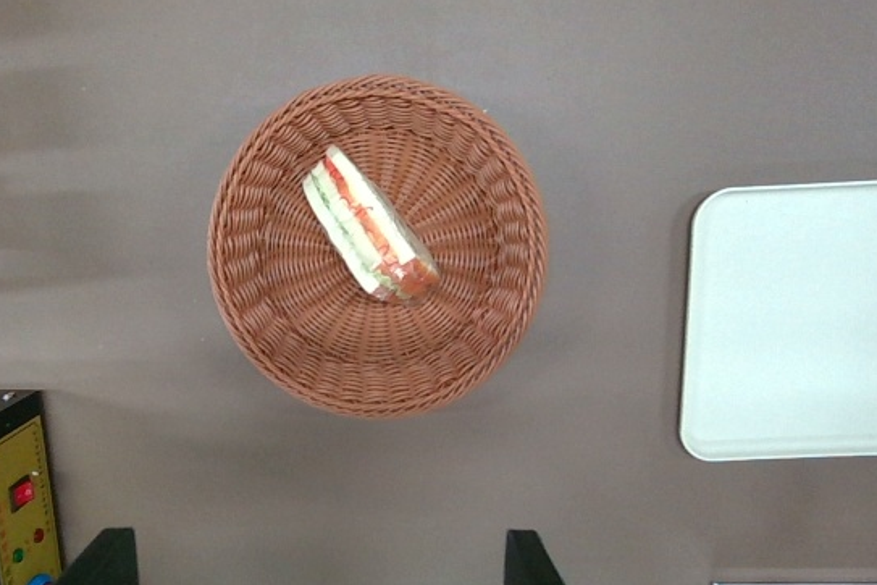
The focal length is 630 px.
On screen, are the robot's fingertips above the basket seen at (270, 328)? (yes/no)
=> no
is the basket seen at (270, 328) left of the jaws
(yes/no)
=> yes
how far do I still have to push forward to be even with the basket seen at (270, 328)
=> 16.7in
